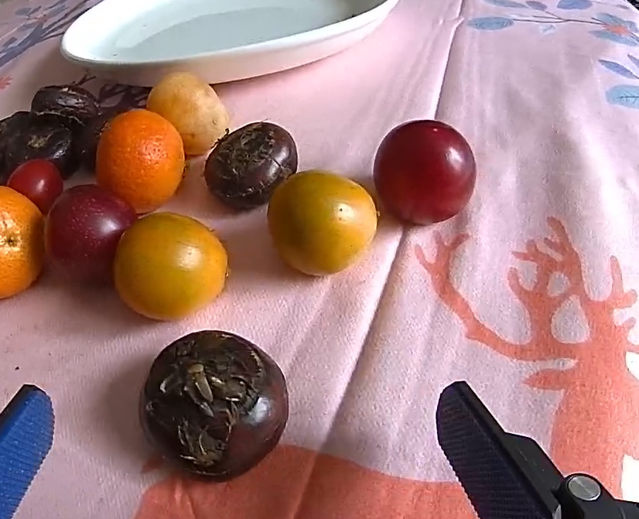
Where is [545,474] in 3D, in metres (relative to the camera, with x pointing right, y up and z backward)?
(0.043, -0.039, -0.076)

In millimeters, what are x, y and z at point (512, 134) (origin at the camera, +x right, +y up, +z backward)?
(99, 61, -221)

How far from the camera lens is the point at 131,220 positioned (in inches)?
6.62

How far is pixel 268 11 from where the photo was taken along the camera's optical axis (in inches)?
13.88

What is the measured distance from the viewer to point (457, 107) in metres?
0.242

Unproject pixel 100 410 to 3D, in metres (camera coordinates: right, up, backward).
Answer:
(-0.070, -0.050, -0.137)

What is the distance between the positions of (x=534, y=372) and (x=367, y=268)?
7.0 cm

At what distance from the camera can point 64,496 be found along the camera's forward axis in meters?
0.116

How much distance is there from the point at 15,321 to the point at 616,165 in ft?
0.921

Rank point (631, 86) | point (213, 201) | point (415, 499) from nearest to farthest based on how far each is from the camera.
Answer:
point (415, 499), point (213, 201), point (631, 86)

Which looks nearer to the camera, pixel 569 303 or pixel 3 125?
pixel 569 303

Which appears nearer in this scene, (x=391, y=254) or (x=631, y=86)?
(x=391, y=254)

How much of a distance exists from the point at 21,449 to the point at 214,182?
137 mm

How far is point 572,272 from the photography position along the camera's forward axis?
0.533 ft

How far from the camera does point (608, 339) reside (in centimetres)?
14.2

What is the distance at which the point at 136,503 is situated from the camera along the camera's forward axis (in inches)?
4.59

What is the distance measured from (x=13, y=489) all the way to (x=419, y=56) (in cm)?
30.7

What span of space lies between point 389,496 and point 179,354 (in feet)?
0.232

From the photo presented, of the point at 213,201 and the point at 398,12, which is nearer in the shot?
the point at 213,201

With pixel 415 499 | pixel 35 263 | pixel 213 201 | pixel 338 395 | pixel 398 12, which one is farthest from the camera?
pixel 398 12

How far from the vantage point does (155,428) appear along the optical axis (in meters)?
0.116

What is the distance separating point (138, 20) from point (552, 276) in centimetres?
38.2

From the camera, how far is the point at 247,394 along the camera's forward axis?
0.118m
